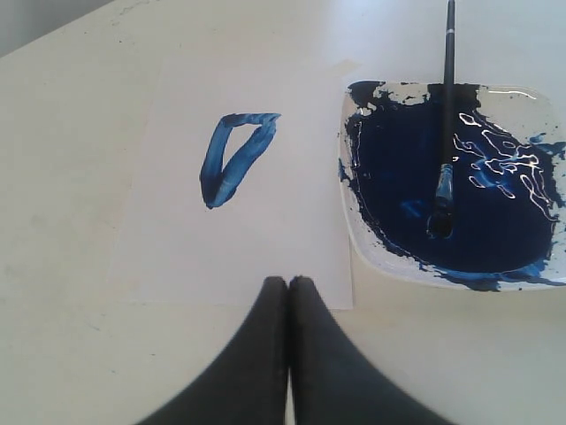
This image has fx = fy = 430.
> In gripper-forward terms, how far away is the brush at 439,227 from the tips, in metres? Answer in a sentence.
The forward offset of the brush at 439,227 from the gripper's fingertips along the approach axis is 0.26 metres.
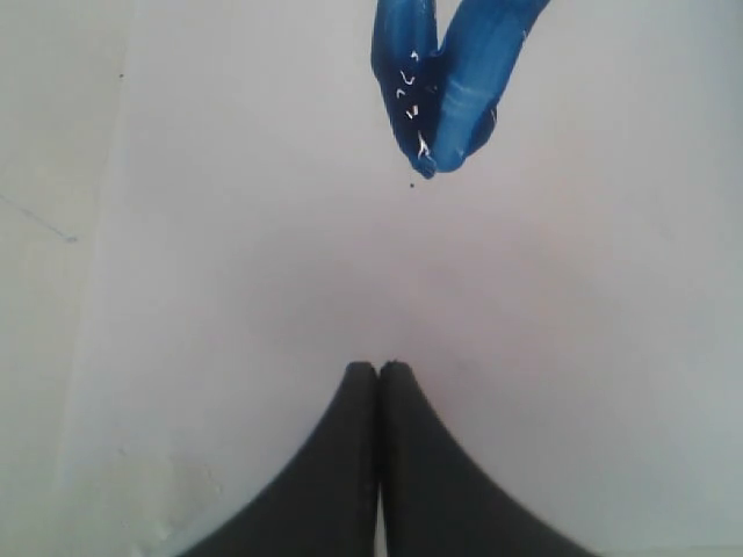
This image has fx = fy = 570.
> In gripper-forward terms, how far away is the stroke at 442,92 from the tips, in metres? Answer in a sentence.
The forward offset of the stroke at 442,92 from the gripper's fingertips along the approach axis is 0.07 metres.
